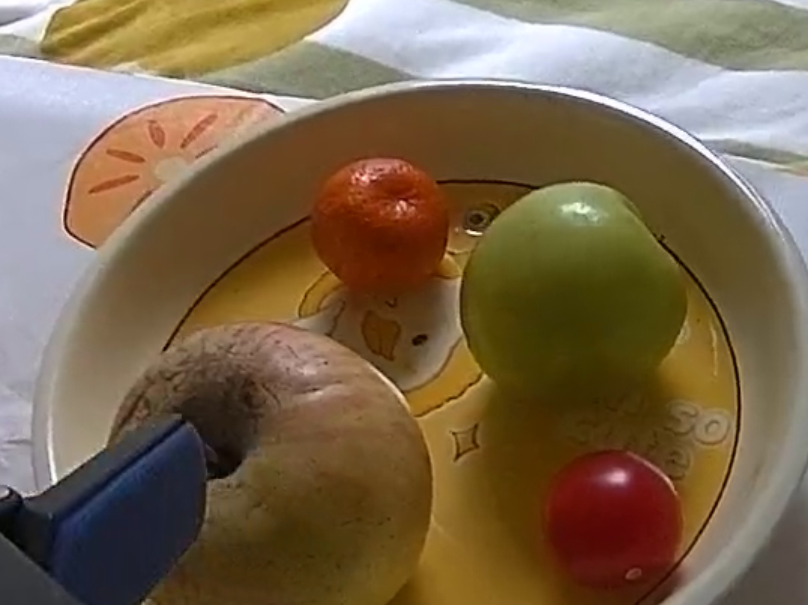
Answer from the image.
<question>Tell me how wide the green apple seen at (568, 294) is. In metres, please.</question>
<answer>Approximately 0.054 metres</answer>
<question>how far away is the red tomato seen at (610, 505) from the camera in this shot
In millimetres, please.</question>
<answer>Approximately 237 millimetres</answer>
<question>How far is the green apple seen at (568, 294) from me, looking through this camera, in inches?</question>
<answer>Approximately 10.1 inches</answer>
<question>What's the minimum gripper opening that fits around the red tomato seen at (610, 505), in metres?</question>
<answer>Approximately 0.030 metres</answer>
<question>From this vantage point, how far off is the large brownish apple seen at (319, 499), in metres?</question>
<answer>Approximately 0.207 metres</answer>
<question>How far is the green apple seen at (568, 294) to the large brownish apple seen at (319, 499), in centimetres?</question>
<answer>Approximately 7.9 centimetres</answer>
